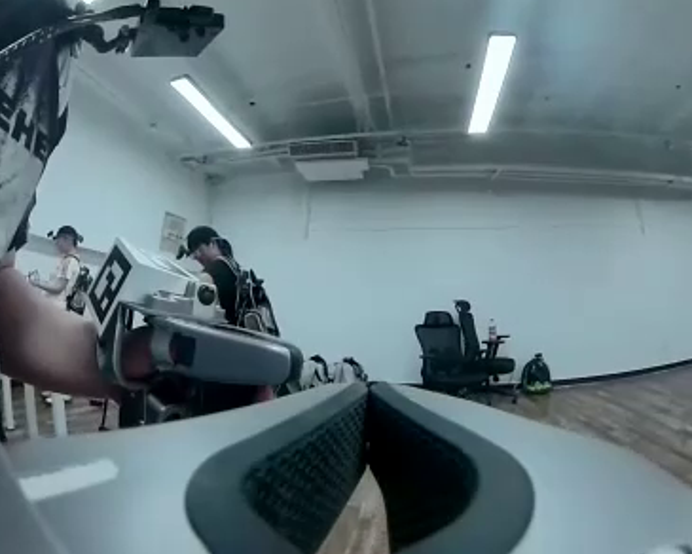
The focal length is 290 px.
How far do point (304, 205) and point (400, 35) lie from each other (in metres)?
2.789

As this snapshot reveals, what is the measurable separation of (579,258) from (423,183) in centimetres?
254.9

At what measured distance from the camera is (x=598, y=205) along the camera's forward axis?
3.263 m

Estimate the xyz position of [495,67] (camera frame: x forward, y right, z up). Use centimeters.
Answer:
(167.1, 113.0, 159.7)

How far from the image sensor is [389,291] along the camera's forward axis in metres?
3.920

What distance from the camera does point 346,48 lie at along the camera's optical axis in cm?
228.3

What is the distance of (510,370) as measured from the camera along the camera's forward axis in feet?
9.847

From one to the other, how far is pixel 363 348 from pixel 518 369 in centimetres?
212.3

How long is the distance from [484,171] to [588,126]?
1.965m

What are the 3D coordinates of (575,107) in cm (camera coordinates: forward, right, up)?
(272.5, 305.8, 223.5)

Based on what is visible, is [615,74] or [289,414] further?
[615,74]

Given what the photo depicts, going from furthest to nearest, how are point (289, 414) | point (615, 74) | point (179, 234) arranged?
point (179, 234), point (615, 74), point (289, 414)

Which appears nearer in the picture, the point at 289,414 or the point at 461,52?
the point at 289,414

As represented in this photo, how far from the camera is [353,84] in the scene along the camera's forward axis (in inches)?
108.49

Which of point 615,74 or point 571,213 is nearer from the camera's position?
point 615,74

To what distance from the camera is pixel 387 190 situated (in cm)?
410.2

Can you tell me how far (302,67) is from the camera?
2.655 metres

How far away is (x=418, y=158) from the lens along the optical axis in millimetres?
3622

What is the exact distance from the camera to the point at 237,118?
3.455 meters

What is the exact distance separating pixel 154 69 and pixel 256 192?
8.052ft

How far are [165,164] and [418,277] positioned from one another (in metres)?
4.071

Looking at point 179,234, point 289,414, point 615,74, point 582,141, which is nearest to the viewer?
point 289,414

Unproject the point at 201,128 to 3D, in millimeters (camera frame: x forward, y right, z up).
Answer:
(3480, -2047, 2015)
